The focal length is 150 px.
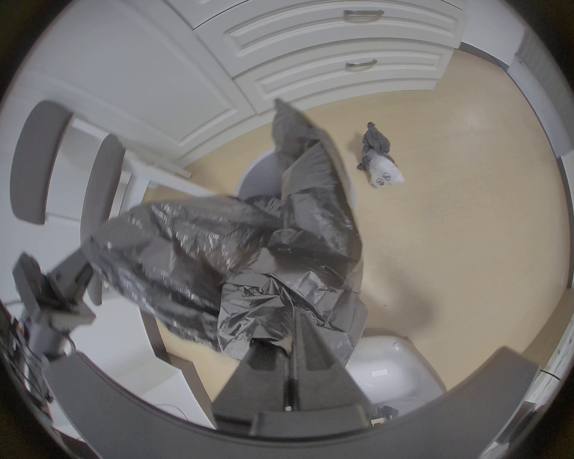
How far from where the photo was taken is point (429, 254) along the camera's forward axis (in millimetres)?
377

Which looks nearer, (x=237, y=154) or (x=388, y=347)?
(x=388, y=347)

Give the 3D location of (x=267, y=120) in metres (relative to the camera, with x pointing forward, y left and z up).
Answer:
(0.550, 0.082, 0.448)

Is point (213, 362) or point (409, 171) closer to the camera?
point (409, 171)

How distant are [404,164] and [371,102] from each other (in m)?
0.290

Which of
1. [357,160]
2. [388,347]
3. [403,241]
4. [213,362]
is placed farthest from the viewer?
[213,362]

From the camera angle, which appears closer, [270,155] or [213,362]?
[270,155]

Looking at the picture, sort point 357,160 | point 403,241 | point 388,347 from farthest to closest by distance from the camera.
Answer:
point 357,160 → point 403,241 → point 388,347

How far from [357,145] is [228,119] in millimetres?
480

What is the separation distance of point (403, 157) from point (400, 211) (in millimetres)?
189

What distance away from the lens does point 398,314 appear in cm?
38.9

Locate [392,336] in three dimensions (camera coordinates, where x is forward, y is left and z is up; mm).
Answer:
(224, -202, -202)

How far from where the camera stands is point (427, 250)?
380 millimetres

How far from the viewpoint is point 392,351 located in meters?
0.199

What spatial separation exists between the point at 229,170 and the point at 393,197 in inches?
24.63

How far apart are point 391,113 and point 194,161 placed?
2.971 feet

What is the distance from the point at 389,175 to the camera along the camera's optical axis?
36.3cm

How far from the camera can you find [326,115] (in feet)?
1.654

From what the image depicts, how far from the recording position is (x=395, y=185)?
1.392 feet

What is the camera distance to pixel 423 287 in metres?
0.373

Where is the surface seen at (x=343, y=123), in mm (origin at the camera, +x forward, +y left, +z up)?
(483, -209, 392)

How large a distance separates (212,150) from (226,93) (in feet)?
1.051

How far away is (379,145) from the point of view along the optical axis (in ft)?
1.181
